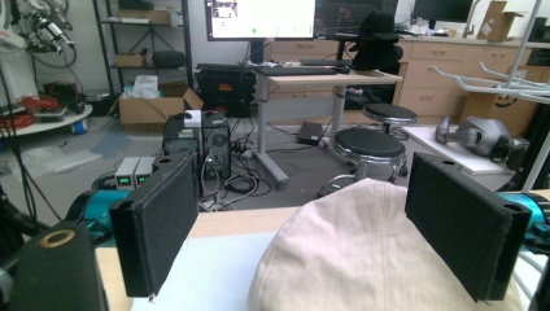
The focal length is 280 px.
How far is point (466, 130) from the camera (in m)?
2.186
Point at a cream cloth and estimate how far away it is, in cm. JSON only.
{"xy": [350, 259], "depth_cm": 24.5}
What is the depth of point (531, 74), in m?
2.481
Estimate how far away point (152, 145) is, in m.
2.105
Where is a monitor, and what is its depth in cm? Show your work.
Location: (241, 20)
Edges: (206, 20), (313, 20)
Size in the image = 313 - 206 = 107 px
Actual size: about 59.3 cm
Distance from the camera = focal length * actual size / size in the image = 280 * 59.3 / 107 = 155.2 cm
